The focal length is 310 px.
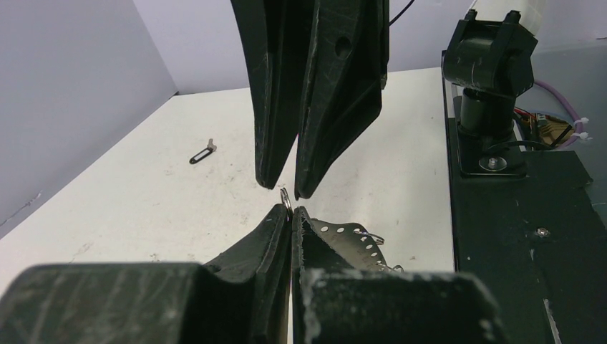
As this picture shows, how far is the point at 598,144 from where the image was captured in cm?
37.0

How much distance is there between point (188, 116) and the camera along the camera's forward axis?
2.420ft

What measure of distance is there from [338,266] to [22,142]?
74.6cm

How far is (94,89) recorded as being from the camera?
2.311 feet

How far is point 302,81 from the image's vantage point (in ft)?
0.58

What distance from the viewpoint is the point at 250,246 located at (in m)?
0.09

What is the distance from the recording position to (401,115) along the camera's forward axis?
1.722 feet

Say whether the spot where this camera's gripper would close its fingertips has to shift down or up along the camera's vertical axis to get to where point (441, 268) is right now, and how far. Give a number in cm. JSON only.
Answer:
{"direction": "down", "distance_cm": 7.3}

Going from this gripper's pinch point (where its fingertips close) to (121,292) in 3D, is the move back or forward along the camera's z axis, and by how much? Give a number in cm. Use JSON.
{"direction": "back", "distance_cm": 11.8}

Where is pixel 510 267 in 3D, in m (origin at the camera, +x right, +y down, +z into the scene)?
(0.192, 0.084, 0.282)

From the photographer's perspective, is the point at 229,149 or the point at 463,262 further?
the point at 229,149

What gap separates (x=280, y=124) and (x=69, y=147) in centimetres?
69.4

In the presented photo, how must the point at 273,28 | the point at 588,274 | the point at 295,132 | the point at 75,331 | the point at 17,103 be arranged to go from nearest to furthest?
1. the point at 75,331
2. the point at 273,28
3. the point at 295,132
4. the point at 588,274
5. the point at 17,103

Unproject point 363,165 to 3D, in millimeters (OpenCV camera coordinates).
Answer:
(89, -15, 447)

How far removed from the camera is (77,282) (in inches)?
1.27

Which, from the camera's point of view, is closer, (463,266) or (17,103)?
(463,266)

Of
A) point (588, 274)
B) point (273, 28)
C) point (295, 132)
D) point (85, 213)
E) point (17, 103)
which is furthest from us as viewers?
point (17, 103)

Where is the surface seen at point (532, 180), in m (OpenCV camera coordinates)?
(0.265, 0.005, 0.352)

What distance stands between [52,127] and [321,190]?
58.9cm

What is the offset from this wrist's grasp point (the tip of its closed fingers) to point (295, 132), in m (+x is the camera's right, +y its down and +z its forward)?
(0.001, -0.043, 0.037)

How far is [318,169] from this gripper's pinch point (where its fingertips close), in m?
0.03

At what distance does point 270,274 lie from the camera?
7.6cm

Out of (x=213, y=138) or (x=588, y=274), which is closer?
(x=588, y=274)

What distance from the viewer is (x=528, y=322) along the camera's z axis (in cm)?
24.6

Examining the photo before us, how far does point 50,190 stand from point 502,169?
0.80 m

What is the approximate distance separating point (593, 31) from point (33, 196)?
111.1 cm

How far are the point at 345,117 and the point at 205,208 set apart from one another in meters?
0.33
